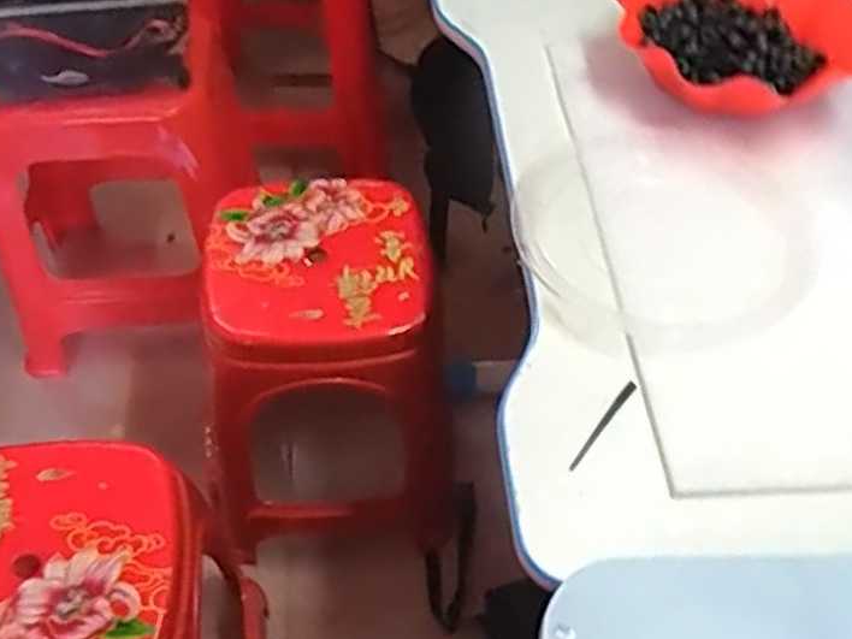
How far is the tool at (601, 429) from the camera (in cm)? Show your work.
Opposite edges: (634, 382), (568, 469)
True size across the view ≈ 7.7 cm
Apparent size = √((634 - 568)² + (469 - 382)²) = 109 px
Focal length ≈ 900 px
Depth = focal length × true size / apparent size = 900 × 7.7 / 109 = 63.6 cm
